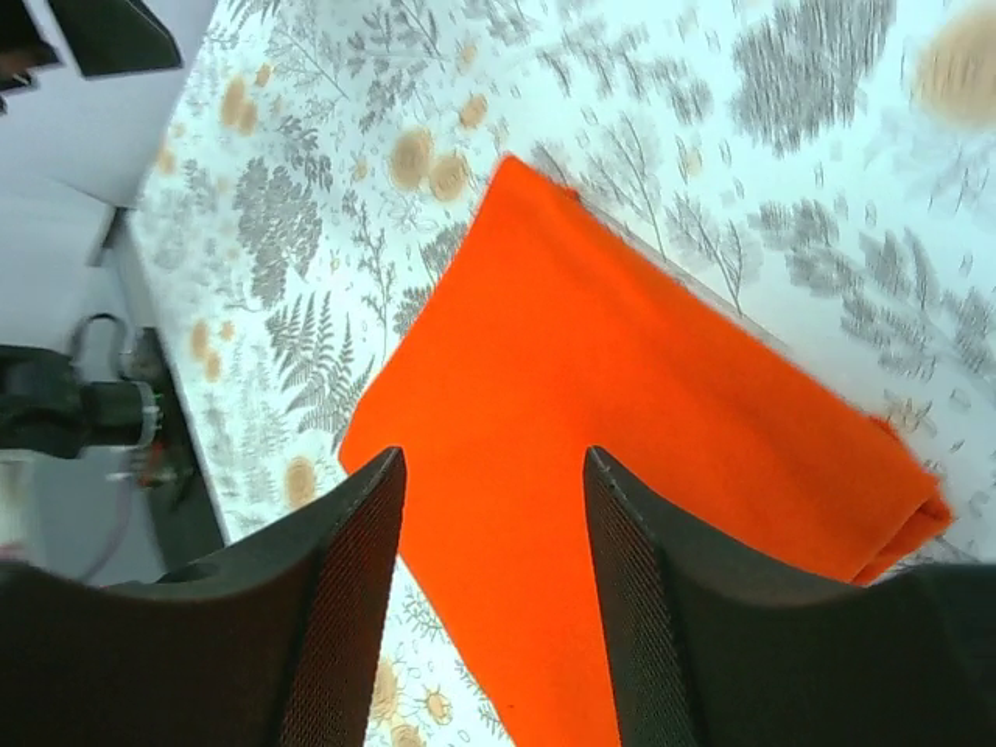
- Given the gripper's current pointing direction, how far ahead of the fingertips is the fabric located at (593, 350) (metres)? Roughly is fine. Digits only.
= 0.10
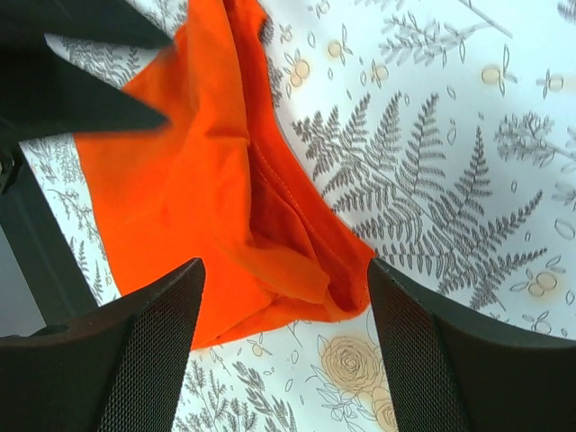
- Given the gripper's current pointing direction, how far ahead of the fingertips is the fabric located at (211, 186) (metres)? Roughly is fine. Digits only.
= 0.05
